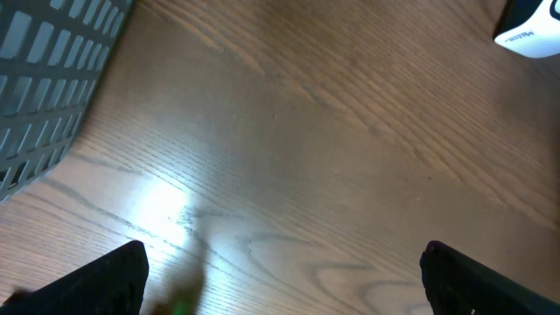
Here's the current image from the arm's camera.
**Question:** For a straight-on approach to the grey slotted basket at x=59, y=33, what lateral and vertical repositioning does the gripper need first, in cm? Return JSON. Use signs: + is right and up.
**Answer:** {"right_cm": -15.1, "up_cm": 6.4}

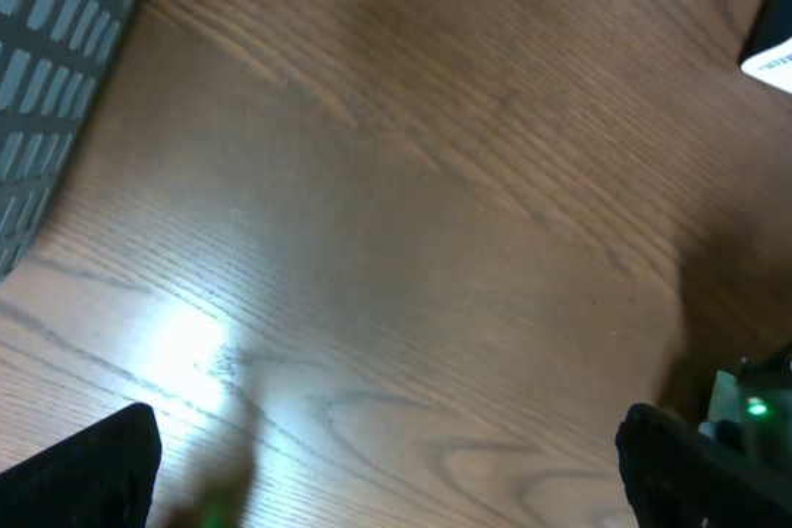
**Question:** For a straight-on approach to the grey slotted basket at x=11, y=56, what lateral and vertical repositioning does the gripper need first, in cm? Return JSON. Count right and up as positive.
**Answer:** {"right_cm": -15.1, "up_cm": 6.4}

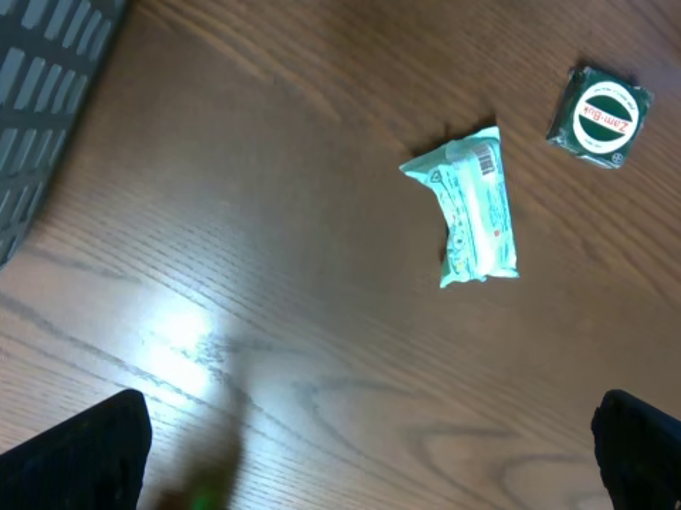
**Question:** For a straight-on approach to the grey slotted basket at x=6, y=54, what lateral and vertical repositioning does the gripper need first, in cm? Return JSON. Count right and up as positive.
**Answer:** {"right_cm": -15.8, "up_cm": 6.4}

